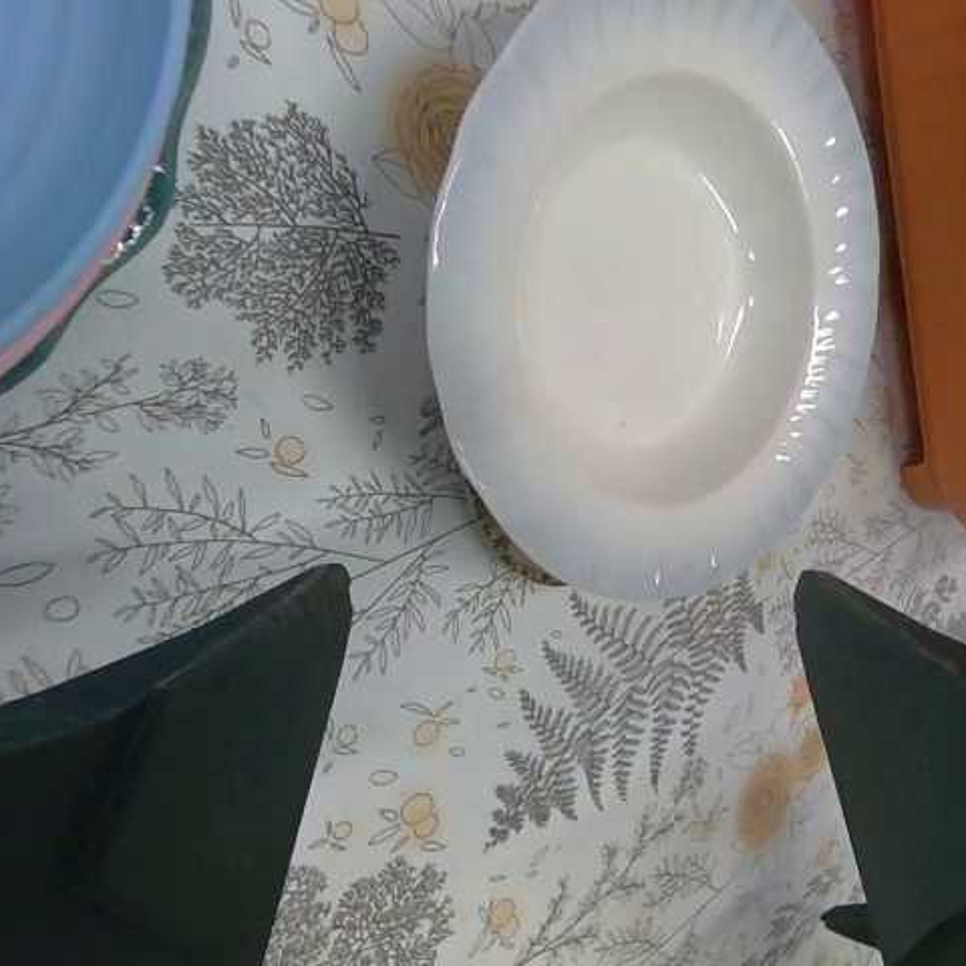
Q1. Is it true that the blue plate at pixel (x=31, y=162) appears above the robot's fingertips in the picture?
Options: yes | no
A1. yes

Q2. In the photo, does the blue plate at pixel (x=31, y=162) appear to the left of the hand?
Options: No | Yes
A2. Yes

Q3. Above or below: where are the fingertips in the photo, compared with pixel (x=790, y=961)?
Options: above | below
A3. above

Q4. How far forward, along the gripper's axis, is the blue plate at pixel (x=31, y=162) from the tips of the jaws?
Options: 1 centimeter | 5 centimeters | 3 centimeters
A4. 5 centimeters

